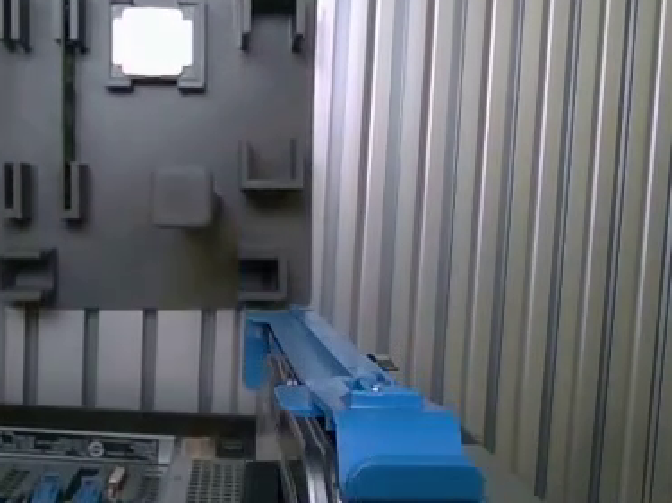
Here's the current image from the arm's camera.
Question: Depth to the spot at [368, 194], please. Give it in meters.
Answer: roughly 0.484 meters

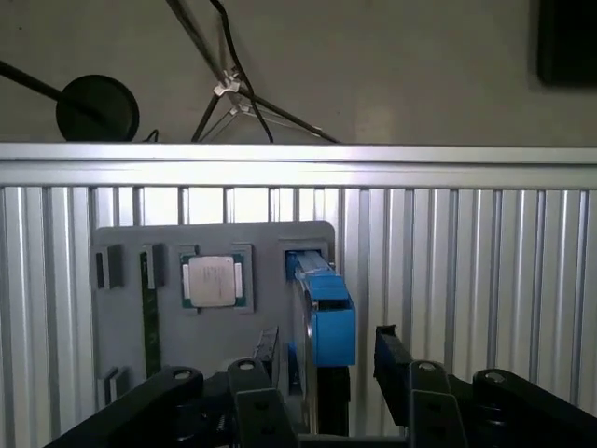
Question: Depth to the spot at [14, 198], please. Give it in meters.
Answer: roughly 0.318 meters

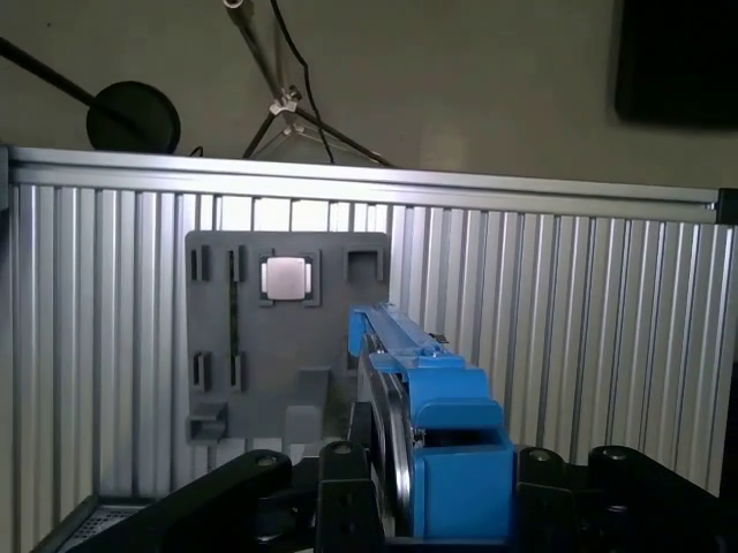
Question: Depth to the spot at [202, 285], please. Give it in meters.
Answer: roughly 0.462 meters

